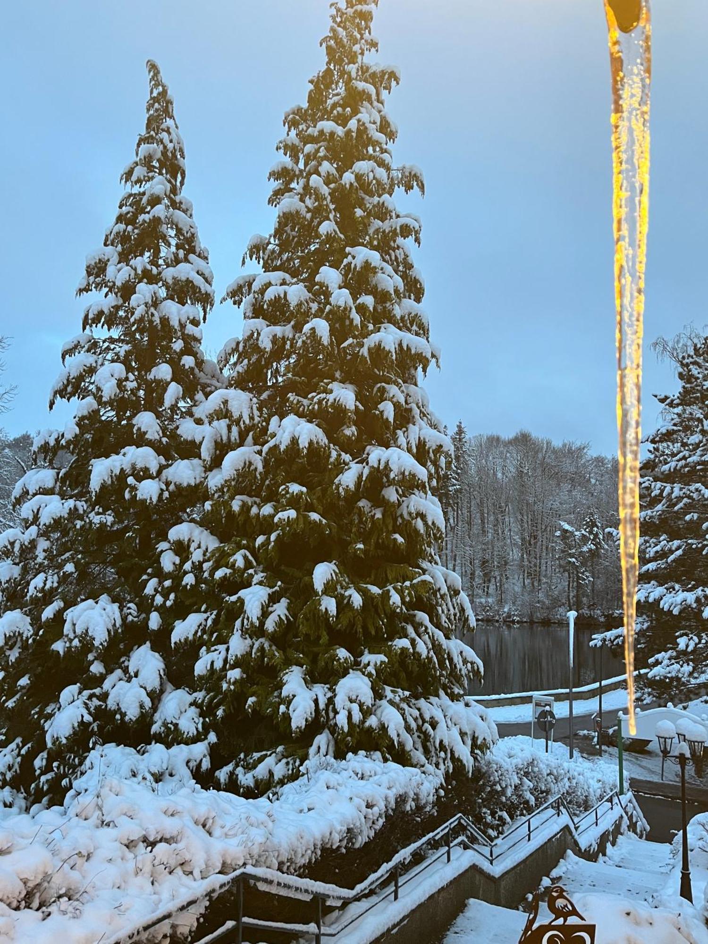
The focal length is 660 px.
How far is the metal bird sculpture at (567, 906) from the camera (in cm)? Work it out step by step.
Edge pixels: (555, 885), (581, 921)
Actual size ≈ 24.2 cm
Apparent size = √((581 - 555)² + (921 - 885)²) = 44 px
Distance from the camera = focal length · actual size / apparent size = 660 · 24.2 / 44 = 363.0 cm
